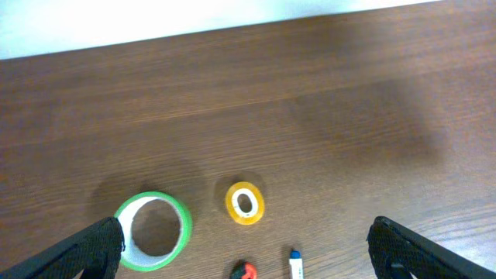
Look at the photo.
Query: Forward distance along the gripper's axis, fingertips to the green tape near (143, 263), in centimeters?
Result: 12.9
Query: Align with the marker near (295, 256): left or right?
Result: right
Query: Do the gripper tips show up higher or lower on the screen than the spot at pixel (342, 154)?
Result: lower
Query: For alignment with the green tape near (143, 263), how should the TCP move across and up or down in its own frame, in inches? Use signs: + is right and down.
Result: -4.8, 7.4
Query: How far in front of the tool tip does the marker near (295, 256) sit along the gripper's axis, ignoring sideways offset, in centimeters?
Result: 16.1
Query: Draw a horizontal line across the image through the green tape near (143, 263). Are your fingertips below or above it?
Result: above
